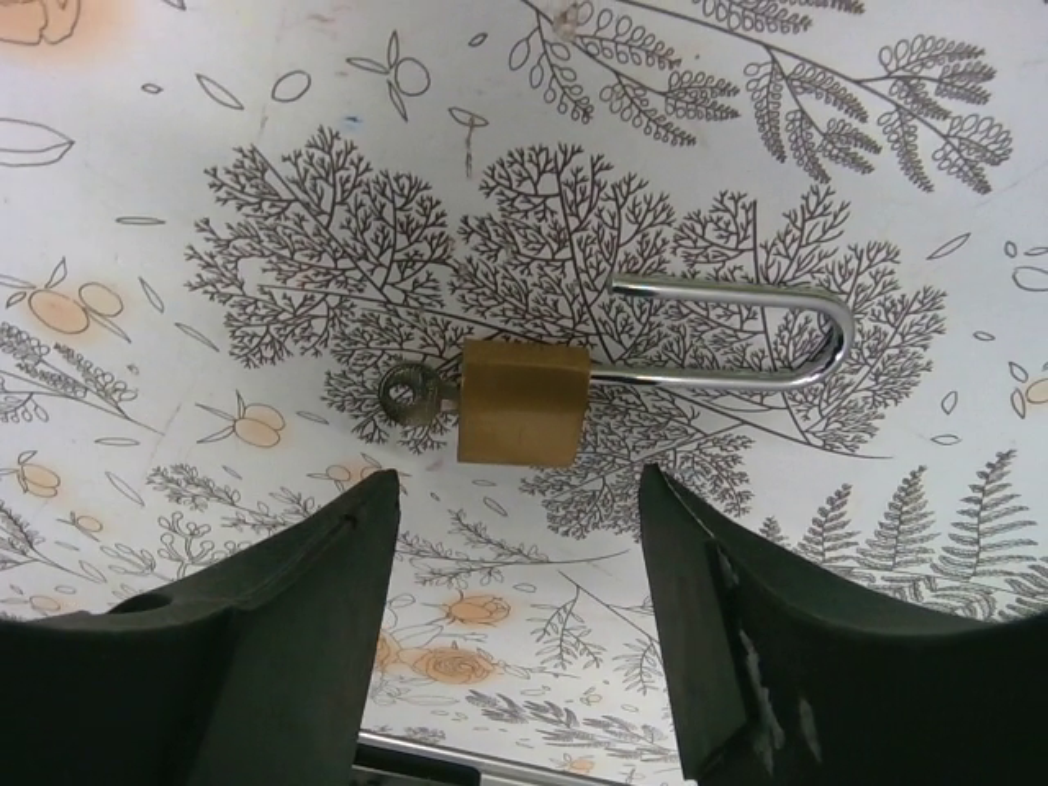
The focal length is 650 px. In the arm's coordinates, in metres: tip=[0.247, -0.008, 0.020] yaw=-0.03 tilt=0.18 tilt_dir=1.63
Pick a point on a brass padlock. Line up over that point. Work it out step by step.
Brass padlock: pixel (521, 400)
Going straight down, the gripper lands at: (519, 449)
Gap right in the image ≈ 0.001 m
Gap up in the image ≈ 0.025 m
Image right, in the arm's axes = (cos(yaw), sin(yaw)) = (cos(-0.03), sin(-0.03)) = (1.000, -0.030)
Image up, in the arm's axes = (-sin(yaw), cos(yaw)) = (0.030, 1.000)
Move = gap right × image right + gap up × image up = 0.001 × (1.000, -0.030) + 0.025 × (0.030, 1.000) = (0.002, 0.025) m
Goal = tip + move = (0.247, -0.008) + (0.002, 0.025) = (0.249, 0.017) m
Distance to move = √(0.002² + 0.025²) = 0.025 m
Lined up before moving (within 0.02 m)? 0.025 ≥ 0.02, so no
